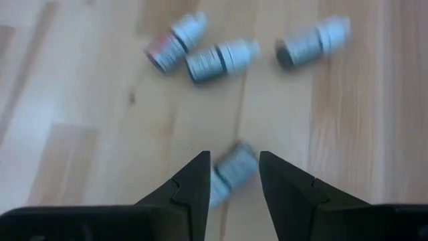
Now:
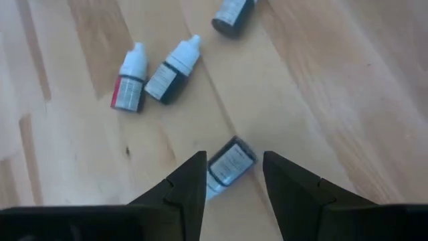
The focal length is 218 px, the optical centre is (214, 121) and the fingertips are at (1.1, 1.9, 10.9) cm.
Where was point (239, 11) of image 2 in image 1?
[305, 54]
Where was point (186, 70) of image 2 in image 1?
[230, 68]
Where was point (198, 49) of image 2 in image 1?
[250, 59]
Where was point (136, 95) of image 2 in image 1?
[173, 58]
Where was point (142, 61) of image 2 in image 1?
[197, 34]
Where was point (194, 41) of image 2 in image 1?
[252, 49]
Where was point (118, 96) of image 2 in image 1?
[159, 49]
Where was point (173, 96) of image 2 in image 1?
[206, 80]
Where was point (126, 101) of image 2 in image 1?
[162, 57]
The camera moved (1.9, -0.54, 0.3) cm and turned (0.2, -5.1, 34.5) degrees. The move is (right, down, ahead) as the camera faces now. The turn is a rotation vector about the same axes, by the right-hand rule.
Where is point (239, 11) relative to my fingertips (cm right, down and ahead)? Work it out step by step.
Match in image 1: (305, 54)
Lens distortion: small
With the camera's turn undone = (305, 54) rotated by (-0.2, 5.1, -34.5) degrees = (271, 6)
Shift in x = 271 − 239 = 32 px
Pixels from centre = 271 − 214 = 57 px
Depth = (focal length × move right − pixels from centre × move ahead) / shift = (218 × 1.9 − 57 × 0.3) / 32 = (414.2 − 17.1) / 32 = 397.1 / 32 = 12.4 cm
Right of the camera = (x − centre x) × depth / focal length = (239 − 214) × 12.4 / 218 = 1.4 cm
Down from the camera = (y − centre y) × depth / focal length = (11 − 121) × 12.4 / 218 = -6.3 cm
From the fingertips = (right, down, depth) − fingertips = (1.4, -6.3, 12.4) − (1.1, 1.9, 10.9) = (0.3, -8.2, 1.5) cm
Between the fingers? no
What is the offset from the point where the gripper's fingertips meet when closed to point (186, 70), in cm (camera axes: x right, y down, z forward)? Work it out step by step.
Match in image 1: (230, 68)
Lens distortion: small
With the camera's turn undone = (230, 68) rotated by (-0.2, 5.1, -34.5) degrees = (216, 63)
Shift in x = 216 − 186 = 30 px
Pixels from centre = 216 − 214 = 2 px
Depth = (focal length × move right − pixels from centre × move ahead) / shift = (218 × 1.9 − 2 × 0.3) / 30 = (414.2 − 0.6) / 30 = 413.6 / 30 = 13.8 cm
Right of the camera = (x − centre x) × depth / focal length = (186 − 214) × 13.8 / 218 = -1.8 cm
Down from the camera = (y − centre y) × depth / focal length = (70 − 121) × 13.8 / 218 = -3.2 cm
From the fingertips = (right, down, depth) − fingertips = (-1.8, -3.2, 13.8) − (1.1, 1.9, 10.9) = (-2.9, -5.1, 2.9) cm
Between the fingers? no
